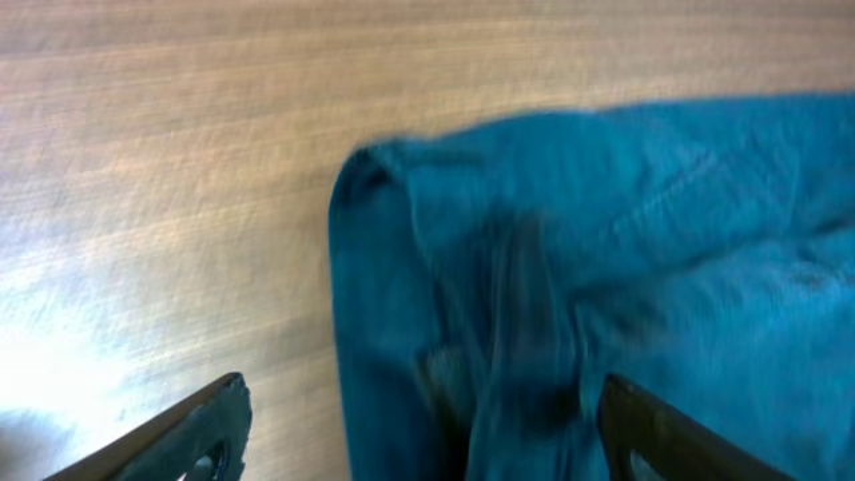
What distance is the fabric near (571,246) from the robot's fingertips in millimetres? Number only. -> 127
